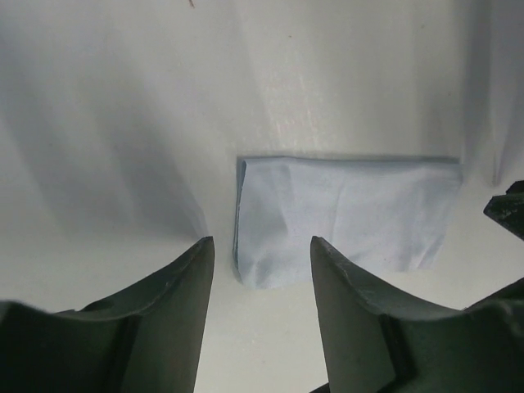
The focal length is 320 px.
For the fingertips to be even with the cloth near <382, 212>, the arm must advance 31 mm.
